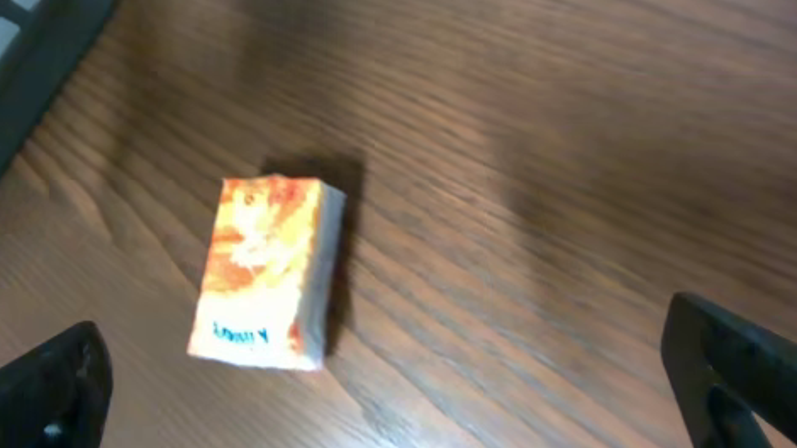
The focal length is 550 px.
Input: How far off are the gripper fingertips from the orange snack packet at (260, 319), in centimetres? Roughly is fine.
Output: 12
